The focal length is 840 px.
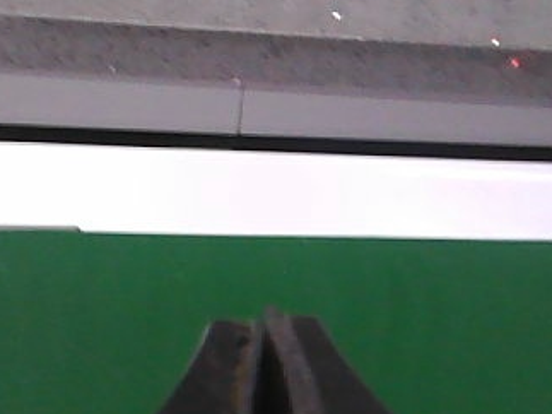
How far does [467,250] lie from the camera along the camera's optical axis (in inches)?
17.29

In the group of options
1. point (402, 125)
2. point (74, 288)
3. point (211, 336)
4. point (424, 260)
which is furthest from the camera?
point (402, 125)

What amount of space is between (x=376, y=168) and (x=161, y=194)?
163mm

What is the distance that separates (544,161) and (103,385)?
0.433 m

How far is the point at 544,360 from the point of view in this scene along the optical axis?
15.03 inches

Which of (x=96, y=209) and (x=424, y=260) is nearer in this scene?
(x=424, y=260)

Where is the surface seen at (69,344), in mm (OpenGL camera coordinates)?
(-87, -58, -354)

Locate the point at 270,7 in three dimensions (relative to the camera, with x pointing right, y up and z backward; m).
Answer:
(-0.004, 0.141, -0.588)

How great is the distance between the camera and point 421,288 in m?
0.410

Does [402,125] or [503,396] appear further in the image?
[402,125]

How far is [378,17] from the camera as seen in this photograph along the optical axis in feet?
1.948

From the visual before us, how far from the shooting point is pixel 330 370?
0.335 ft

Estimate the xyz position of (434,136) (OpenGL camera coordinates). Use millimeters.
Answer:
(120, 54, -637)

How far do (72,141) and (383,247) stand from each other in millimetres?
271

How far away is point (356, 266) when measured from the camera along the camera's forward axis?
419 millimetres

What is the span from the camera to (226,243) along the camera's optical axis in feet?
1.376

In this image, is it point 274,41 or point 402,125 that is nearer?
point 274,41

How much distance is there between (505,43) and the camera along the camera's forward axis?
0.585 metres

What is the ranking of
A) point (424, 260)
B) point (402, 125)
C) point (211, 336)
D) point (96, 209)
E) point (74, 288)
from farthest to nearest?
1. point (402, 125)
2. point (96, 209)
3. point (424, 260)
4. point (74, 288)
5. point (211, 336)

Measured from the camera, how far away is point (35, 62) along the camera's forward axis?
556mm

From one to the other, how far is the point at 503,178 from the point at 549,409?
295 millimetres

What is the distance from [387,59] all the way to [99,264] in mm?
274

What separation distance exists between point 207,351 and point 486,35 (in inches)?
20.70
